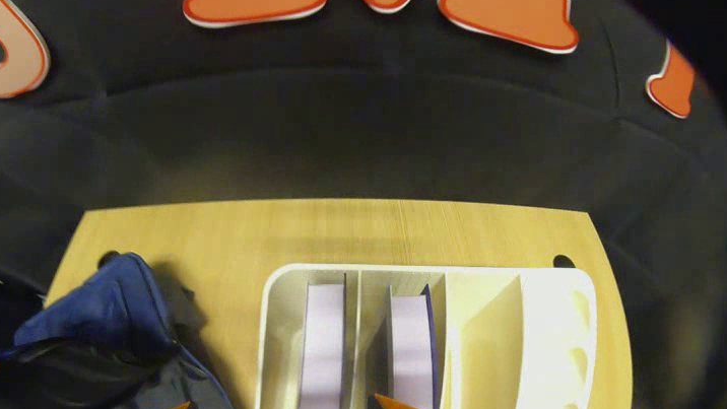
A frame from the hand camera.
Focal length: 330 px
Tell me how far into the scene the point at <241, 158> sits, measured from the camera.
[a] 77cm
[b] 45cm
b
Along the optical axis, what's the offset from the point at <432, 399> to the point at <475, 354>?
[a] 33cm
[b] 18cm
b
Measure the point at <246, 57> to the point at <475, 354>, straight line.
[a] 84cm
[b] 46cm
b
Depth comparison between the point at <246, 57> and the point at <382, 81>: which is farther?
[a] the point at <246, 57>
[b] the point at <382, 81>
b
Compute the depth of the point at <517, 277> in camera coordinates.
[a] 17cm
[b] 30cm
b
If you measured straight from the point at <290, 212> to the point at <382, 81> with a ruler, what would you get?
[a] 116cm
[b] 61cm
[c] 17cm
[d] 32cm
d
Give the 3D distance separating the point at <517, 277> and the point at <241, 158>.
[a] 40cm
[b] 21cm
[c] 11cm
a
